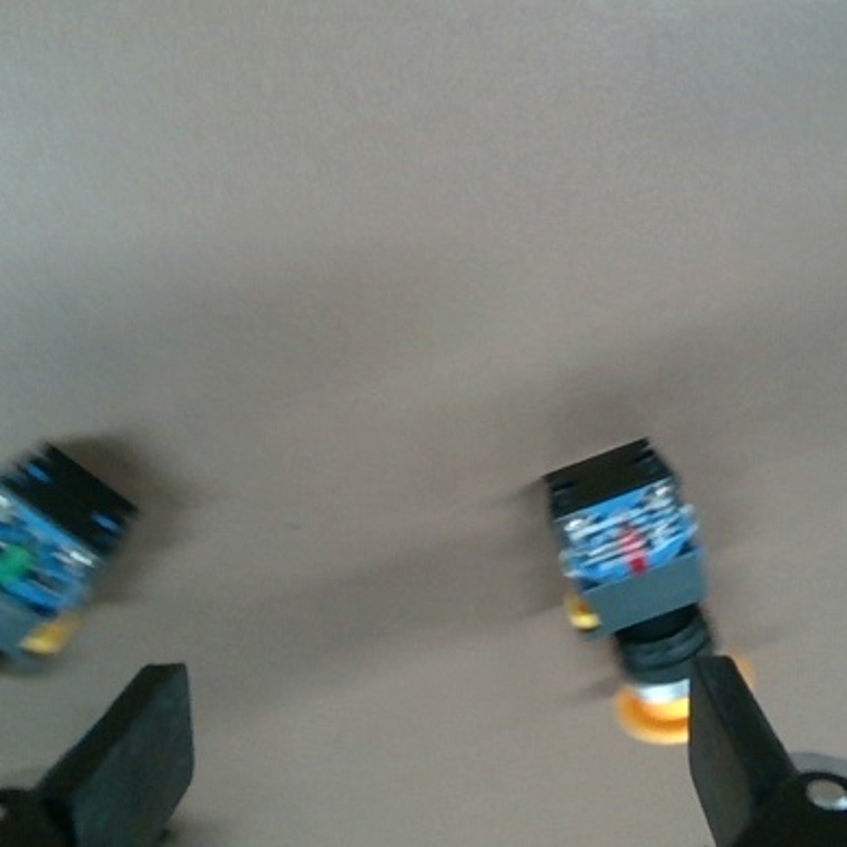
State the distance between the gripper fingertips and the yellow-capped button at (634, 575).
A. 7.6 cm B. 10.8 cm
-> A. 7.6 cm
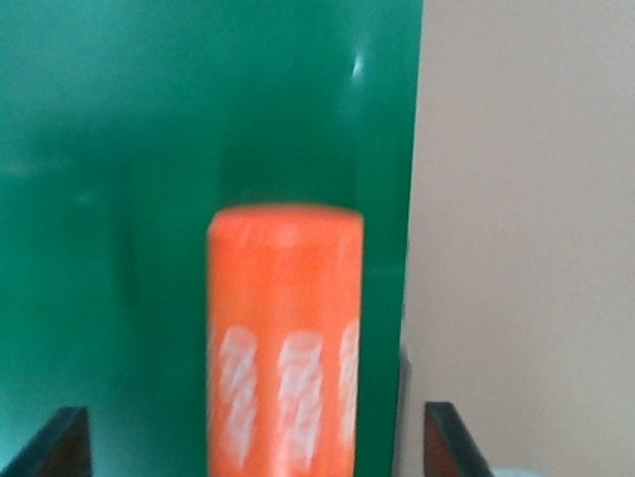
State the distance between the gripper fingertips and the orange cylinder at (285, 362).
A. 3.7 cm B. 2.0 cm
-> B. 2.0 cm
